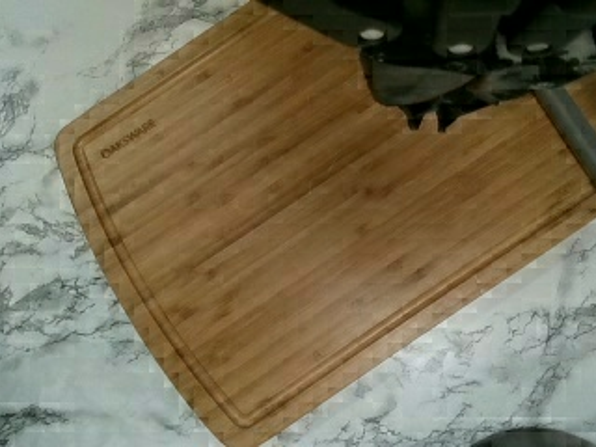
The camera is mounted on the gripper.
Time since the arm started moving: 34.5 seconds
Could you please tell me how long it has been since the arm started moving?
34.5 seconds
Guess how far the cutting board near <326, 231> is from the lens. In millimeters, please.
432 millimetres
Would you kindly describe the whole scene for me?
A brown wooden cutting board with a groove near its edge and a brand name marked in one corner lies on a white surface with grey marble-like veining. A black gripper reaches in from the top, and a grey bar is visible at the right. Part of a dark, rounded object shows at the bottom right corner.
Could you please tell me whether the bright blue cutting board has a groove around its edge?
Yes, but the board is brown.
